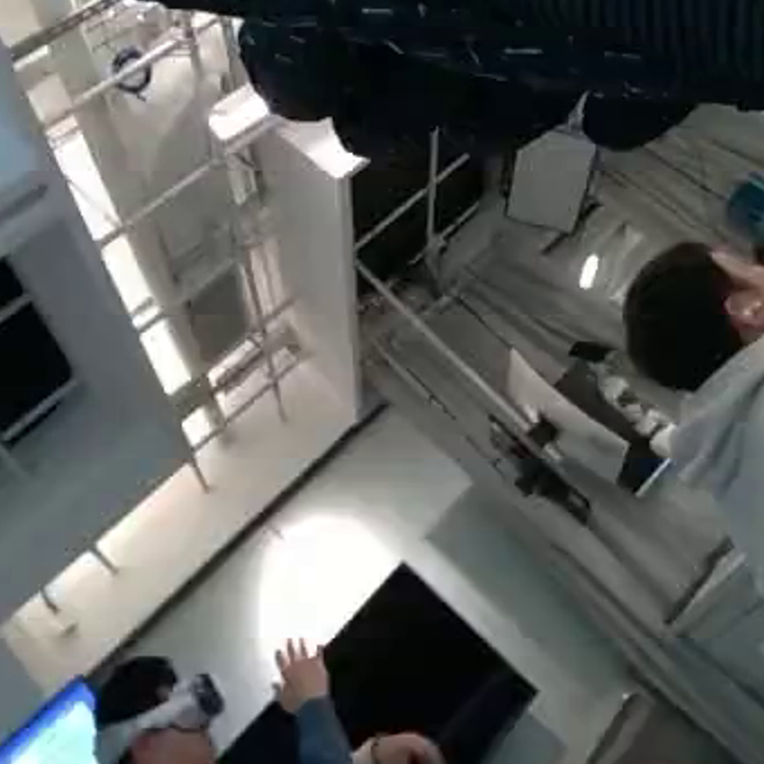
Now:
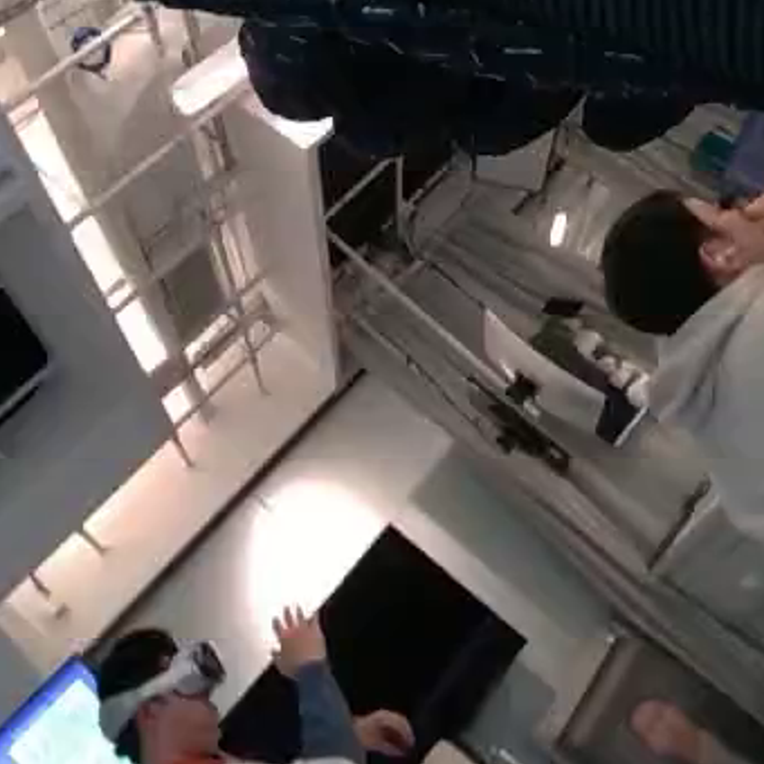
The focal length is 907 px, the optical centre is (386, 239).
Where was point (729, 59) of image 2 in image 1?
on the gripper
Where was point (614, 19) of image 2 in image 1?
on the gripper
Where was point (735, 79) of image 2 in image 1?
on the gripper
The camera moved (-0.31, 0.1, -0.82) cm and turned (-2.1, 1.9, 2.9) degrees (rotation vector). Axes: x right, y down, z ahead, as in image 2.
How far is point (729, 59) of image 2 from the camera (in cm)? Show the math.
Match in image 1: it moves with the camera, so can't triangulate
Estimated depth ≈ 6.9 cm
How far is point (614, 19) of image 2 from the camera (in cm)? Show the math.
Match in image 1: it moves with the camera, so can't triangulate
Estimated depth ≈ 7.1 cm
